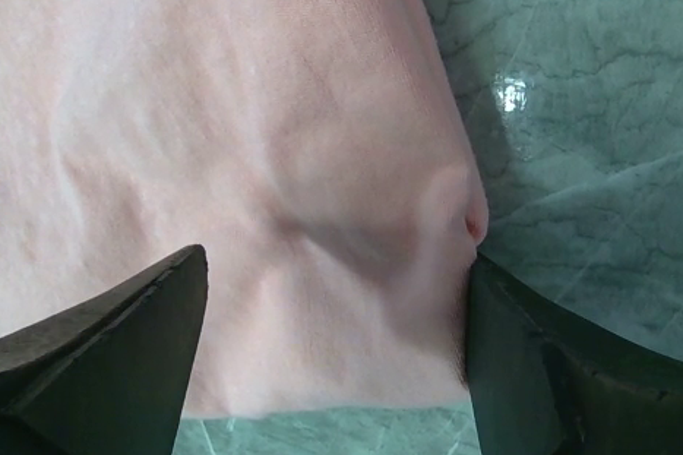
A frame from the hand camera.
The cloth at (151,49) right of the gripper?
no
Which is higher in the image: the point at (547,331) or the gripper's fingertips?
the gripper's fingertips
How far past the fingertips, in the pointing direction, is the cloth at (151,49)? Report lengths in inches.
1.7
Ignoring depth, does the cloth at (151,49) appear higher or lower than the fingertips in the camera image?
higher
